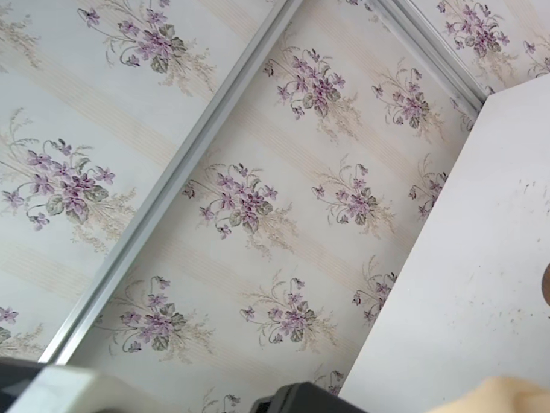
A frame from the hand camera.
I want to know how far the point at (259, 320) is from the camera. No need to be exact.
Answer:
~71 cm
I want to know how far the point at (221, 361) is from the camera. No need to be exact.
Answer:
~69 cm
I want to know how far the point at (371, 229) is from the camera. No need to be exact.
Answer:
~76 cm
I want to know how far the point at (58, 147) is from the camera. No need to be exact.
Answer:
~65 cm
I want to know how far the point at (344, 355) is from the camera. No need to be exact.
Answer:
~74 cm
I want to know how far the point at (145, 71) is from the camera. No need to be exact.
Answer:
~68 cm
